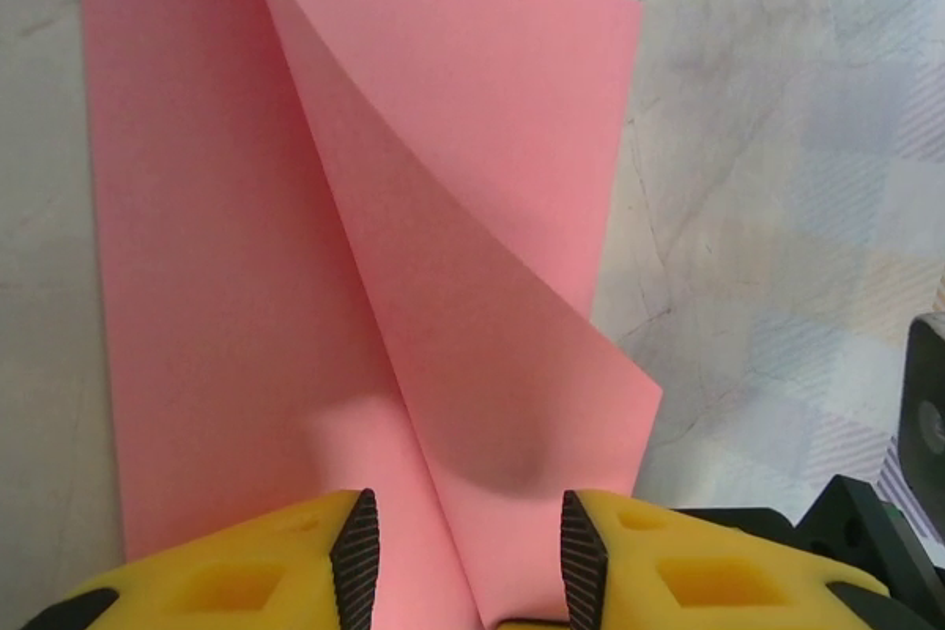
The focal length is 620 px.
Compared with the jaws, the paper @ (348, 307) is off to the left.
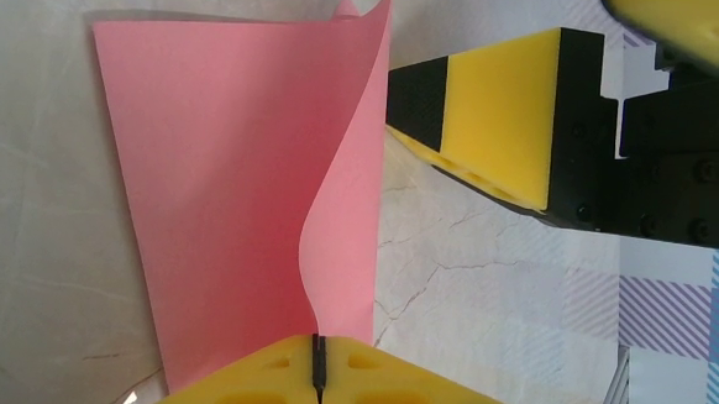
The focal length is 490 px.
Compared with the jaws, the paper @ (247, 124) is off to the left.
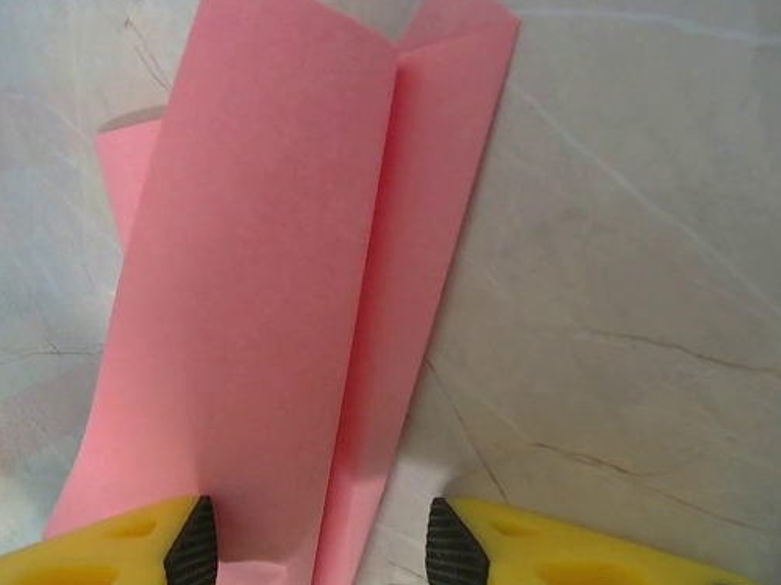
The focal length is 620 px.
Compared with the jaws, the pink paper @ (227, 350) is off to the left.
